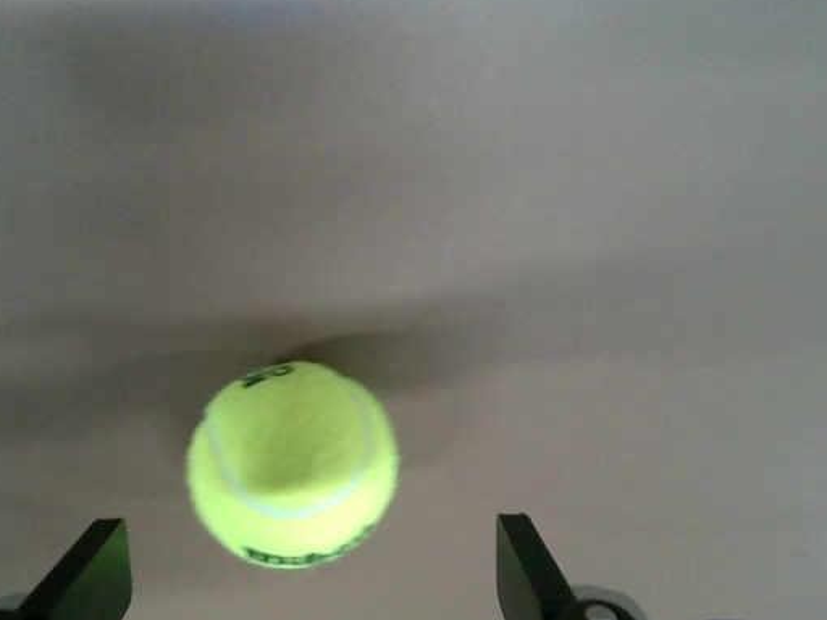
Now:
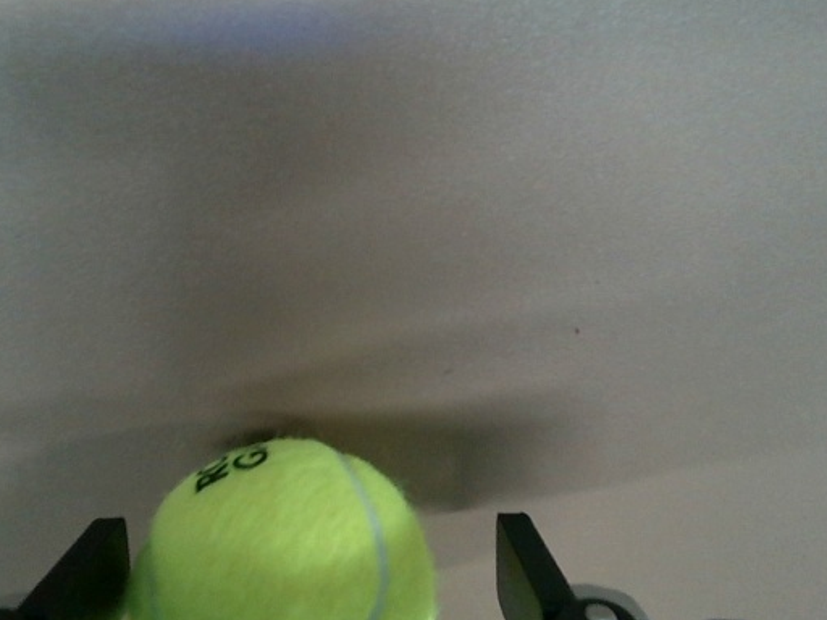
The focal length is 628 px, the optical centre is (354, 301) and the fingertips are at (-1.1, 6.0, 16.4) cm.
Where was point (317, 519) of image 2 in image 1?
[328, 407]
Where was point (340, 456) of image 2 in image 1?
[341, 375]
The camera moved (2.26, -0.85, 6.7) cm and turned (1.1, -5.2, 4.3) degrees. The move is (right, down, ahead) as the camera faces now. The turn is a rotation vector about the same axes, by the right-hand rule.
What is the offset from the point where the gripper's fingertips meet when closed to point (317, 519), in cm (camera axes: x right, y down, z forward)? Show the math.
In image 1: (328, 407)
Lens distortion: small
With the camera's turn undone = (328, 407) rotated by (-1.1, 5.2, -4.3) degrees = (394, 419)
Parallax in y = 419 - 519 = -100 px
Pixels from centre = 419 - 301 = 118 px
Depth = (focal length × move down - pixels from centre × move ahead) / parallax = (628 × (-0.85) - 118 × 6.7) / (-100) = (-533.8 - 790.6) / (-100) = -1324.4 / (-100) = 13.2 cm
Right of the camera = (x - centre x) × depth / focal length = (317 - 354) × 13.2 / 628 = -0.8 cm
Down from the camera = (y - centre y) × depth / focal length = (519 - 301) × 13.2 / 628 = 4.6 cm
Offset = (right, down, depth) - fingertips = (-0.8, 4.6, 13.2) - (-1.1, 6.0, 16.4) = (0.3, -1.4, -3.2) cm
Between the fingers? maybe
